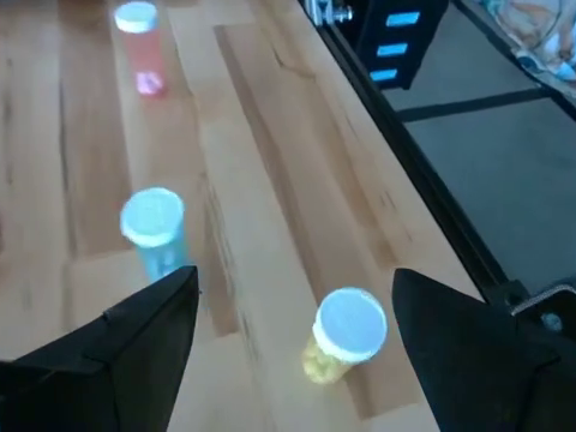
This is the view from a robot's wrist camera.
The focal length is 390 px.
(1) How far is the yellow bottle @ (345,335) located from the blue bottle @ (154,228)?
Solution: 89 mm
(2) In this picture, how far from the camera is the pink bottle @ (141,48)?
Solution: 263 mm
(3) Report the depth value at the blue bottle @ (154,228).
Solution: 163 mm
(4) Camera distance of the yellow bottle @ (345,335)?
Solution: 145 mm
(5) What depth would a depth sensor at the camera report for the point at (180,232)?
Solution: 173 mm
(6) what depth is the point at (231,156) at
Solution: 269 mm
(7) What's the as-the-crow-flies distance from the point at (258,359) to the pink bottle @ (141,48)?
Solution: 218 mm
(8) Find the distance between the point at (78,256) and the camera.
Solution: 216 mm
